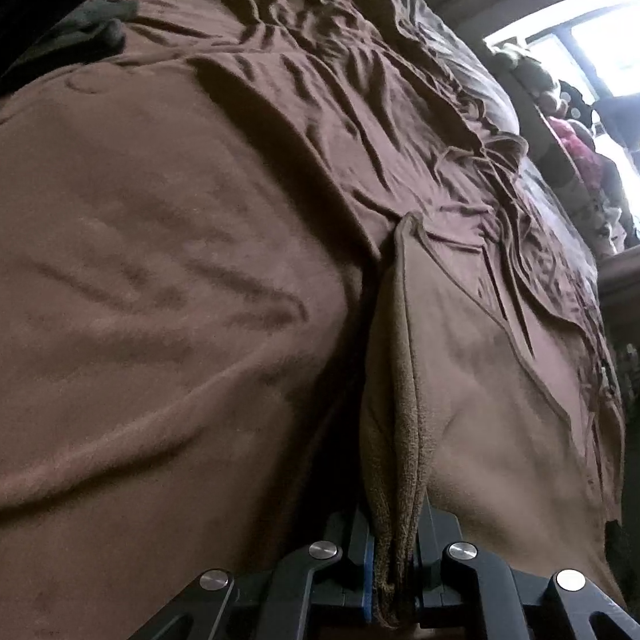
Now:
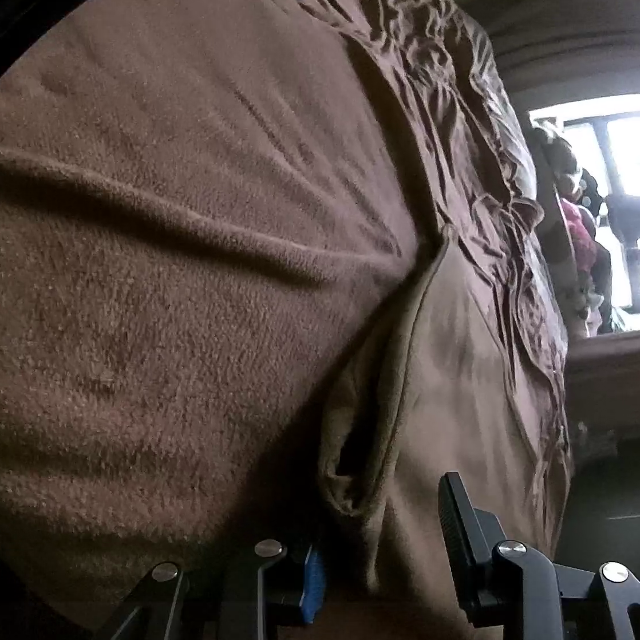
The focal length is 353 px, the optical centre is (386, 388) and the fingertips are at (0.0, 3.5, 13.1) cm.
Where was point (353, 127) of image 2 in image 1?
[207, 187]
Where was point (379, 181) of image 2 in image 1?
[260, 231]
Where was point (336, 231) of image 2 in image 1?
[196, 355]
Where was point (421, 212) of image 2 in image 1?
[341, 231]
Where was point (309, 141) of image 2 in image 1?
[139, 253]
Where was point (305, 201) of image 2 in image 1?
[143, 350]
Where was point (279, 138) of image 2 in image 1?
[95, 285]
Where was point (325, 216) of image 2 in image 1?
[175, 347]
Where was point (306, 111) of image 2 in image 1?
[131, 214]
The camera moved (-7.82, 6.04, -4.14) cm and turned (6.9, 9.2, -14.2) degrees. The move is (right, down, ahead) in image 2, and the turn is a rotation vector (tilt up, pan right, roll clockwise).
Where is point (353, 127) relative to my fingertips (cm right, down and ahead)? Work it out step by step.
Match in image 1: (207, 187)
Lens distortion: too large to triangulate
Depth ≈ 20.4 cm
Right of the camera ≈ -2.4 cm
Down from the camera ≈ -18.9 cm
From the fingertips = (right, down, depth) − fingertips = (-2.4, -18.9, 20.4) − (0.0, 3.5, 13.1) = (-2.4, -22.4, 7.3) cm
Between the fingers? no
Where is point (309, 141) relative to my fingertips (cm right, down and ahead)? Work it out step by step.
Match in image 1: (139, 253)
Lens distortion: too large to triangulate
Depth ≈ 16.0 cm
Right of the camera ≈ -4.4 cm
Down from the camera ≈ -14.0 cm
From the fingertips = (right, down, depth) − fingertips = (-4.4, -14.0, 16.0) − (0.0, 3.5, 13.1) = (-4.4, -17.5, 2.9) cm
Between the fingers? no
